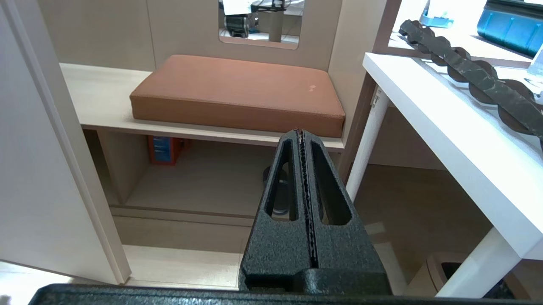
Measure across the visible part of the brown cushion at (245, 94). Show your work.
Actual span: about 66.0 cm
Edges: (139, 85), (340, 103)
Span in the image = sqrt((340 - 139)^2 + (103 - 85)^2) = 202 px
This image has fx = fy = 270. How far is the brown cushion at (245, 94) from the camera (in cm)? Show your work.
Depth = focal length * actual span / span in the image = 270 * 66.0 / 202 = 88.2 cm
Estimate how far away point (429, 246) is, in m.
1.085
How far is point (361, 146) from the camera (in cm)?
77.7
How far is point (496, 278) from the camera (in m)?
0.321
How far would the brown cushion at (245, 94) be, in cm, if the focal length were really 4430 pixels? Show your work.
Depth = focal length * actual span / span in the image = 4430 * 66.0 / 202 = 1447.4 cm
